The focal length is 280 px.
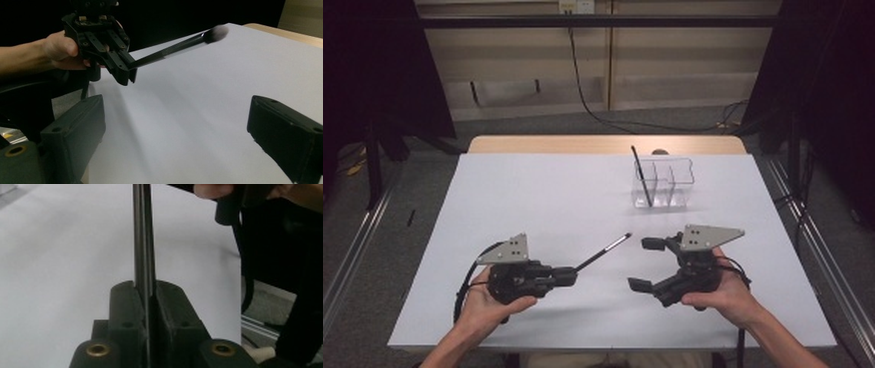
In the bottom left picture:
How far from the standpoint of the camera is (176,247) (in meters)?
0.366

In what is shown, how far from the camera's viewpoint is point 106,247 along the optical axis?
1.024 feet

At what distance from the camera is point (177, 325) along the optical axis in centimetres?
8.1

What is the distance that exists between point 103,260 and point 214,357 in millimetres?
236

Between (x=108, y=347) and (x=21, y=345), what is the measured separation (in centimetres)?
14.2

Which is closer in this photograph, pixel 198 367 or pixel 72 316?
pixel 198 367

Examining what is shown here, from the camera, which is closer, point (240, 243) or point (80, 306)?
point (80, 306)

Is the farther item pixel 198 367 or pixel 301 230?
pixel 301 230

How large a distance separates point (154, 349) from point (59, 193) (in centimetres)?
34.7

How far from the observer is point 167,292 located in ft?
0.352

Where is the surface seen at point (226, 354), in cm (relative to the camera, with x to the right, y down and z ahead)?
(1.6, 1.9, 7.2)

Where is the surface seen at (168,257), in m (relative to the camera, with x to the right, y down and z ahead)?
(0.007, -0.021, 0.340)

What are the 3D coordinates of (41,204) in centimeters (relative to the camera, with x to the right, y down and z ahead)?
(-15.2, -9.1, 34.1)

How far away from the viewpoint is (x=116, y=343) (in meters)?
0.078

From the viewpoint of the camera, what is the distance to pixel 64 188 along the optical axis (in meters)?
0.396

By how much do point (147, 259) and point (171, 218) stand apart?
32.1 centimetres

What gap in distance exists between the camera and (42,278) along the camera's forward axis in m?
0.239

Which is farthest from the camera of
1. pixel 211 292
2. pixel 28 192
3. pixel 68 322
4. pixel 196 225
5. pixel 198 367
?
pixel 196 225

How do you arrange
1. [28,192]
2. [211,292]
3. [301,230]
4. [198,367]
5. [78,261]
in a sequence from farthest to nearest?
[301,230] → [28,192] → [211,292] → [78,261] → [198,367]

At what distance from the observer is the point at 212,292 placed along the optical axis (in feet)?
1.023

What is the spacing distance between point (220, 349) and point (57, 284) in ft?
0.642

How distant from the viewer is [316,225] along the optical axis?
0.401 m

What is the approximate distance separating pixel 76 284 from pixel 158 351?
0.568ft
